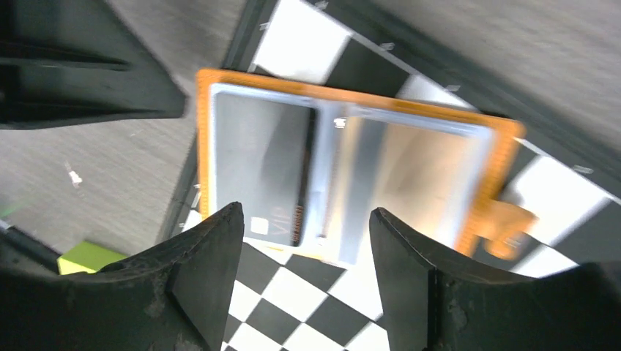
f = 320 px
From the tips of the fingers, how far is it to the whitish card at (x=410, y=183), in centimetres? Leave out the unit.
Answer:
5.4
How far does the grey-blue card at (x=263, y=172) sit to either side of the jaws, in centimetres? Leave out the unit. Count left as positive.
Answer:
2.3
How far to go forward till I'm level with the grey-blue card at (x=263, y=172), in centimetres? Leave out the unit.
Answer:
3.0
